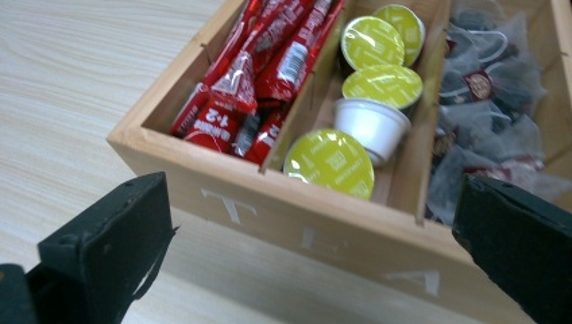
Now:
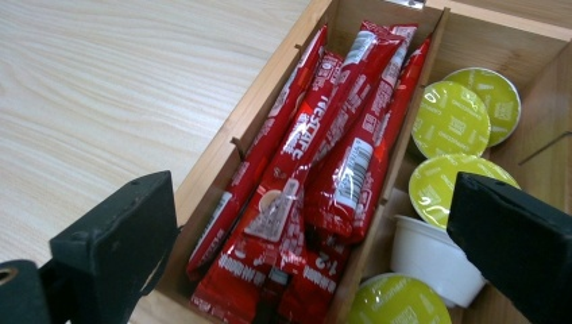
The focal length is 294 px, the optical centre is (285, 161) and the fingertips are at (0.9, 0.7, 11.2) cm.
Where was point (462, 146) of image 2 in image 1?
[382, 61]
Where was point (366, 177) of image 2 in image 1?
[302, 65]
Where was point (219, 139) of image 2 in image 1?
[190, 46]
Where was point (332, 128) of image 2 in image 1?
[272, 26]
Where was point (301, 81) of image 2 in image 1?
[252, 7]
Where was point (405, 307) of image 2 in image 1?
[336, 151]
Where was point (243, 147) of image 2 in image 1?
[210, 53]
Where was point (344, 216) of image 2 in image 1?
[286, 87]
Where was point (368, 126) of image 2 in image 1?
[304, 35]
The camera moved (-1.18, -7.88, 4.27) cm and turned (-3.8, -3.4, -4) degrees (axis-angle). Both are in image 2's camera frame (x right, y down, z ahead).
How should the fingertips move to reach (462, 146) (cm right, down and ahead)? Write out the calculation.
In image 1: (382, 61)
Lens distortion: small
Without the rotation = (382, 61) rotated by (3.8, 3.4, 4) degrees = (412, 44)
Disparity in y = 44 - 146 = -102 px
Pixels from centre = 44 - 161 = -117 px
Depth = (focal length * move down - pixels from centre * move ahead) / disparity = (294 * (-7.88) - (-117) * 4.27) / (-102) = (-2316.72 - (-499.59)) / (-102) = -1817.13 / (-102) = 17.8 cm
Right of the camera = (x - centre x) * depth / focal length = (462 - 285) * 17.8 / 294 = 10.7 cm
Down from the camera = (y - centre y) * depth / focal length = (146 - 161) * 17.8 / 294 = -0.9 cm
From the fingertips = (right, down, depth) - fingertips = (10.7, -0.9, 17.8) - (0.9, 0.7, 11.2) = (9.8, -1.6, 6.6) cm
Would closing now pinch that exact spot? no
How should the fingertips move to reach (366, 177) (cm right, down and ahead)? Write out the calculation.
In image 1: (302, 65)
Lens distortion: small
Without the rotation = (302, 65) rotated by (3.8, 3.4, 4) degrees = (328, 44)
Disparity in y = 44 - 177 = -133 px
Pixels from centre = 44 - 161 = -117 px
Depth = (focal length * move down - pixels from centre * move ahead) / disparity = (294 * (-7.88) - (-117) * 4.27) / (-133) = (-2316.72 - (-499.59)) / (-133) = -1817.13 / (-133) = 13.7 cm
Right of the camera = (x - centre x) * depth / focal length = (366 - 285) * 13.7 / 294 = 3.8 cm
Down from the camera = (y - centre y) * depth / focal length = (177 - 161) * 13.7 / 294 = 0.7 cm
From the fingertips = (right, down, depth) - fingertips = (3.8, 0.7, 13.7) - (0.9, 0.7, 11.2) = (2.9, 0.0, 2.5) cm
Would closing now pinch that exact spot? no
